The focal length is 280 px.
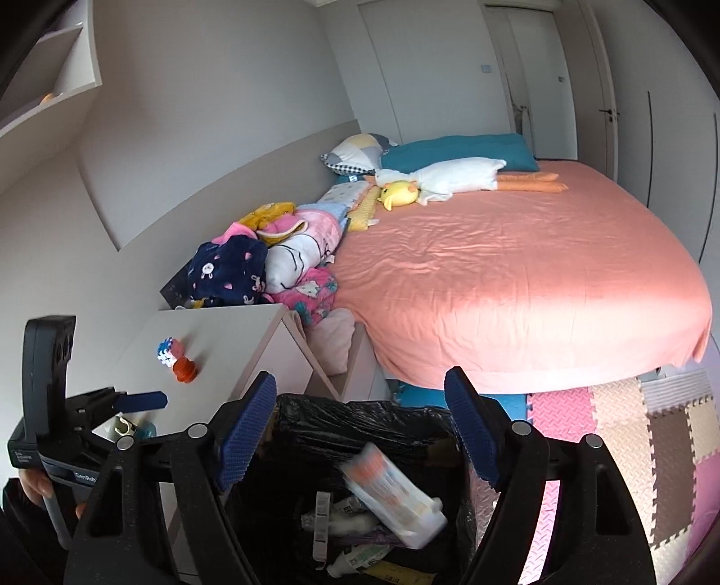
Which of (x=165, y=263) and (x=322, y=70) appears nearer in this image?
(x=165, y=263)

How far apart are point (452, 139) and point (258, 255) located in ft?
5.367

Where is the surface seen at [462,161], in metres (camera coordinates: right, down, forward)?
(0.551, -0.770, 1.287)

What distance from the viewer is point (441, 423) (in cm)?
31.6

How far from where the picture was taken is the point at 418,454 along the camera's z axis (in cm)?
43.5

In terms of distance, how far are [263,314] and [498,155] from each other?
5.417 ft

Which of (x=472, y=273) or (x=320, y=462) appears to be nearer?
(x=320, y=462)

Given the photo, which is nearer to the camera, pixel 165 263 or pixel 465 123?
pixel 165 263

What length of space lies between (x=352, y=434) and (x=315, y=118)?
6.267 feet

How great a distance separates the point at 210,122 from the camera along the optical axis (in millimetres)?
783

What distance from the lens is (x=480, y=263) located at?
0.867m

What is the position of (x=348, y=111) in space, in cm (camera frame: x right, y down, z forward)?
(-12.1, -181.4, 215.4)

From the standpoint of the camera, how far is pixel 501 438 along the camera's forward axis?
0.069 metres

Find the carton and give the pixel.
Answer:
(391,490)

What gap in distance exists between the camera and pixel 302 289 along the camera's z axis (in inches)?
32.10

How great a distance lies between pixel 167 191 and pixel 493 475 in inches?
38.50

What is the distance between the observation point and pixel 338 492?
0.433m

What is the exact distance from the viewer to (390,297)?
0.858m
